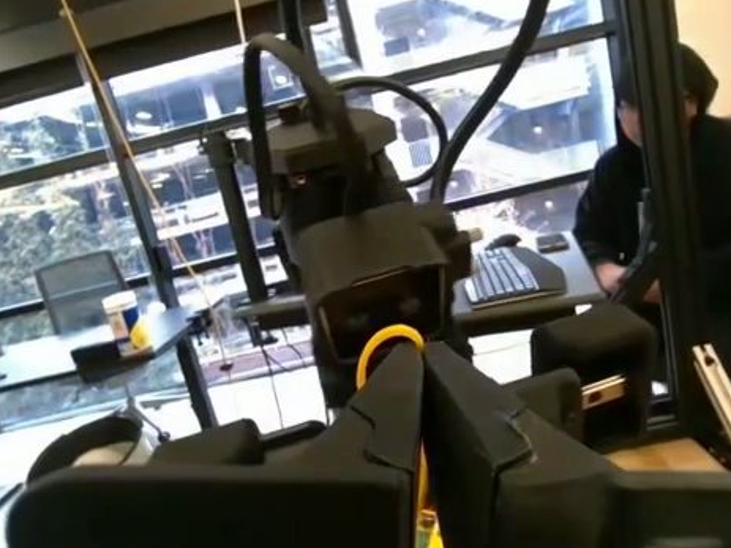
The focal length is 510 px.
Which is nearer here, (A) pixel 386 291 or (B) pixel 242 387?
(A) pixel 386 291

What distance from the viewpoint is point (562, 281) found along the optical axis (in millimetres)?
1018

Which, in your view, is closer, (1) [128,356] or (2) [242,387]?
(1) [128,356]

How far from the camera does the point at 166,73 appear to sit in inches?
119.75

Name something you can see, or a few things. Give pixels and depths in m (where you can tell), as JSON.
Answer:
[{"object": "yellow rubber band", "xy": [393, 343]}, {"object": "table", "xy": [578, 281], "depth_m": 1.019}]

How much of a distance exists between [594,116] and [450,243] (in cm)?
352.8

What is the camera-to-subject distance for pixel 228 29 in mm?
2939

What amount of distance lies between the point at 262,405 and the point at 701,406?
8.202 ft

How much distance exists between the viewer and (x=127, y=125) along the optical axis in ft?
10.196

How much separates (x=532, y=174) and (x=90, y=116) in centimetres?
278.8

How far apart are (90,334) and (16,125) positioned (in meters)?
1.787

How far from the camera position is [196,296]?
330.3cm

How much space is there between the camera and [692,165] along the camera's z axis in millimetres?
523

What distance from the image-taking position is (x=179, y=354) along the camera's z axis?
7.450ft

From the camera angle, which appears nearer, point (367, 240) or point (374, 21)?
point (367, 240)

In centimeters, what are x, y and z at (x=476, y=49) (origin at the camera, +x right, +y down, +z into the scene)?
(68.6, -139.1, 316.3)

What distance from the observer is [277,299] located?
1164 mm

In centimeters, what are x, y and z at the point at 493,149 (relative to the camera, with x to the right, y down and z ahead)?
(82.7, -80.6, 330.0)
